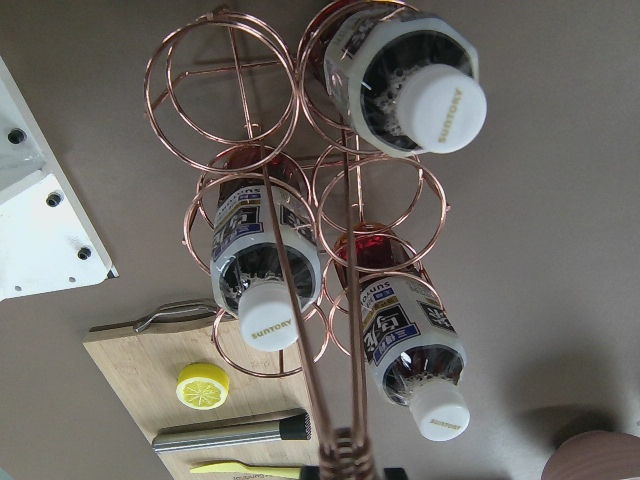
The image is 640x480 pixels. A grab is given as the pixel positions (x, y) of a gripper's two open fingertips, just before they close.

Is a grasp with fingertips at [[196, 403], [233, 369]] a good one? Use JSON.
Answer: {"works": true}

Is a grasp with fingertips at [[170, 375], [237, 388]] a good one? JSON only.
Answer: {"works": true}

